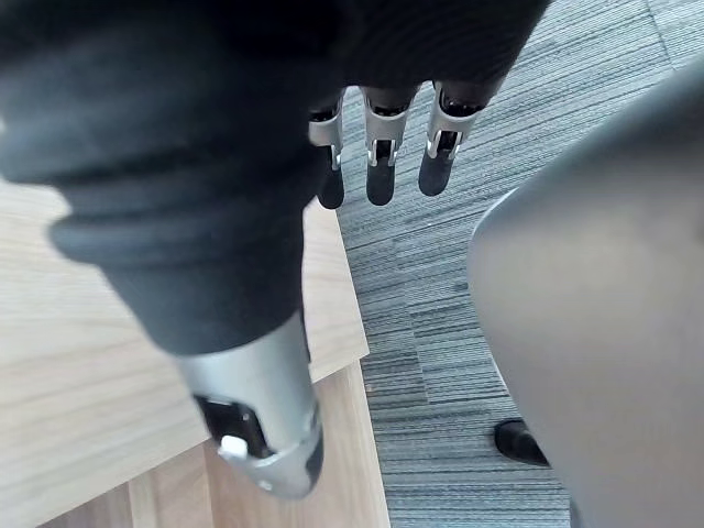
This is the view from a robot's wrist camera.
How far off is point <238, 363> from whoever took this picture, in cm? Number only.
6.7
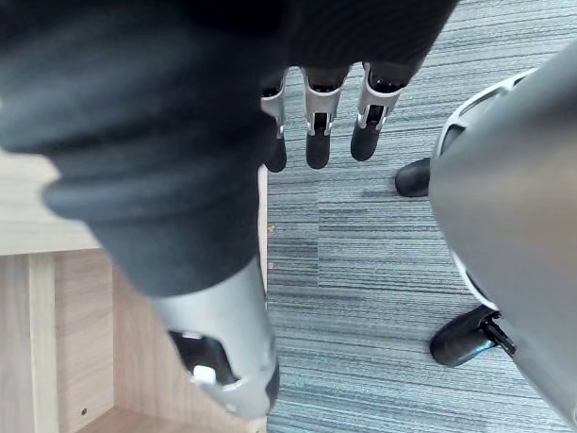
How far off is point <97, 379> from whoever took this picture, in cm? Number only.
59.3
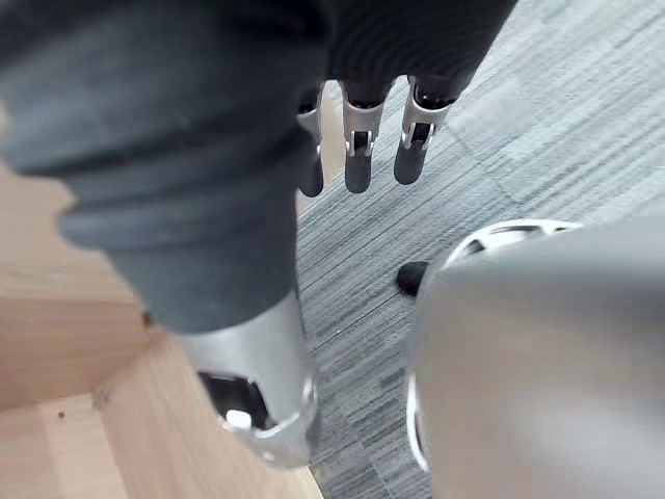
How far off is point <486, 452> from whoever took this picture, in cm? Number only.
10.5
